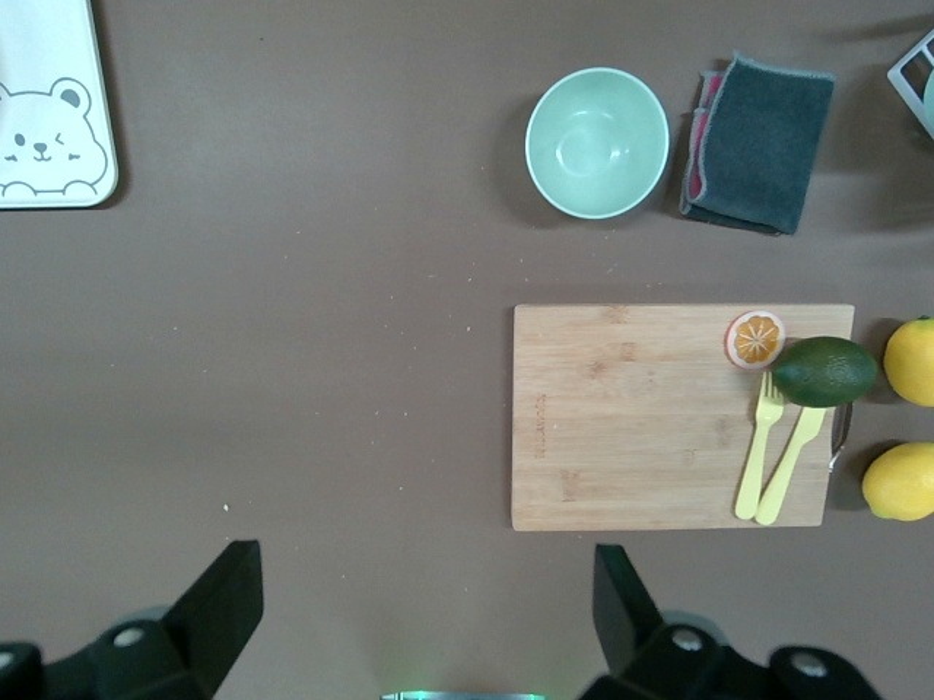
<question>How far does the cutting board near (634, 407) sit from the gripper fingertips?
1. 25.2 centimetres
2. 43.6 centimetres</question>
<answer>2</answer>
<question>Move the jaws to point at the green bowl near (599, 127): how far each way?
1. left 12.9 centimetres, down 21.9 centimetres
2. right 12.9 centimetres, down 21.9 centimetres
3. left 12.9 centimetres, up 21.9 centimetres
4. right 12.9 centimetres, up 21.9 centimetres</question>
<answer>4</answer>
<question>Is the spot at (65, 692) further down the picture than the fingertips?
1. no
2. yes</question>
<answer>2</answer>
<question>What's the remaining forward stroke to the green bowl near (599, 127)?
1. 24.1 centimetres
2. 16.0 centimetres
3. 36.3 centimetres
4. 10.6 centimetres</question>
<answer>3</answer>
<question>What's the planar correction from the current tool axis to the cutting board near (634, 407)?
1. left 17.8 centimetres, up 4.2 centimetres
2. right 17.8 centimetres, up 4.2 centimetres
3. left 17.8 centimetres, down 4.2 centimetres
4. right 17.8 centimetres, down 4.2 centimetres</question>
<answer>4</answer>
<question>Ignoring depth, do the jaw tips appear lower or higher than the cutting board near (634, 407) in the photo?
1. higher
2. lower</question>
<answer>2</answer>
